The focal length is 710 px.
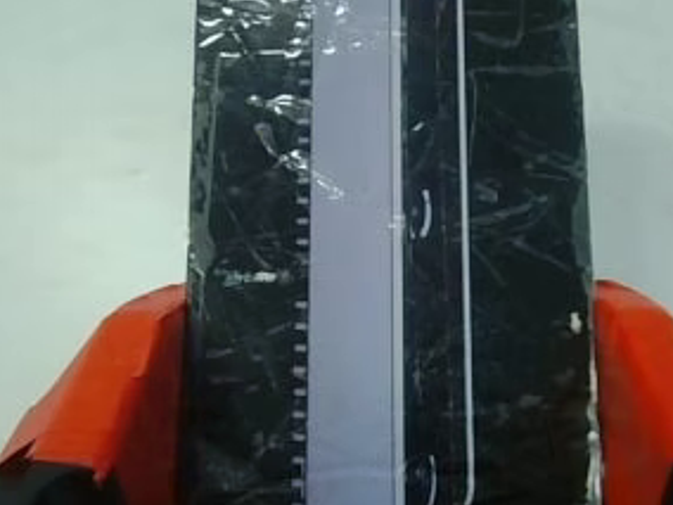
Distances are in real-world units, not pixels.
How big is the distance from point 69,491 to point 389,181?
0.063 metres

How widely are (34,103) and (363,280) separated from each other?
12.6 cm

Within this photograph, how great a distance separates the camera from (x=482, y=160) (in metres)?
0.112

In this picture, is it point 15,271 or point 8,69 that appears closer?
point 15,271

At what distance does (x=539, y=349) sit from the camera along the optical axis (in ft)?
0.333

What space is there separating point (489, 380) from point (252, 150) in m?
0.051

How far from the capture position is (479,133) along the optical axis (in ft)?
0.371

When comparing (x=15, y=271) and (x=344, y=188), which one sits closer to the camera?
(x=344, y=188)

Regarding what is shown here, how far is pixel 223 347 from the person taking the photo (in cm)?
10.7

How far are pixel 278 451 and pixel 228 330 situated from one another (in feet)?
0.065

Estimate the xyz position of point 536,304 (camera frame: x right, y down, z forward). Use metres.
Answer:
(0.030, 0.008, 0.104)

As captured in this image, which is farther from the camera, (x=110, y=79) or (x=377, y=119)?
(x=110, y=79)

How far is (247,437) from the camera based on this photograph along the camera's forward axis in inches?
4.01

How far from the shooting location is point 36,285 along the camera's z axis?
0.167 metres

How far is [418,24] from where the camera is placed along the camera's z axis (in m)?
0.120

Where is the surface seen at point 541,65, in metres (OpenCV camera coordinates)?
(0.032, -0.029, 0.116)

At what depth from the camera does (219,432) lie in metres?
0.103

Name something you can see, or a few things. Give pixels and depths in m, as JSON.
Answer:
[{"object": "lid", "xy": [387, 174], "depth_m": 0.112}]
